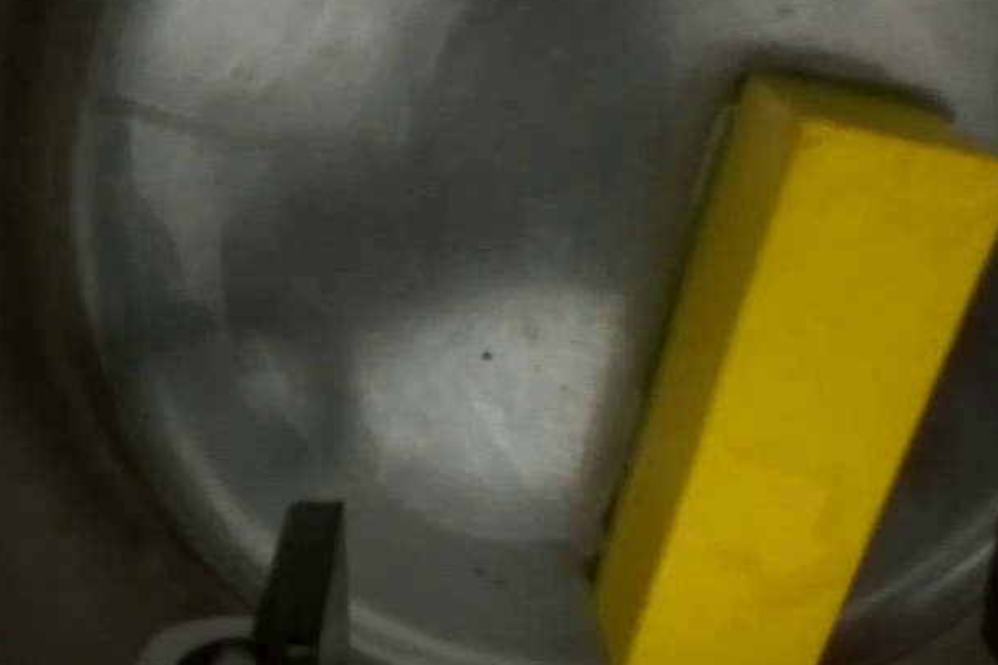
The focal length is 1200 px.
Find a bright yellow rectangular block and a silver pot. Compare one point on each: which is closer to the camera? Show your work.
Bright yellow rectangular block: pixel (857, 200), depth ≈ 13.5 cm
Silver pot: pixel (49, 167), depth ≈ 15.8 cm
Comparison: 13.5 < 15.8
Answer: bright yellow rectangular block
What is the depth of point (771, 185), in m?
0.138
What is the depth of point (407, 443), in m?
0.180
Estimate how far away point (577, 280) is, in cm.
16.9
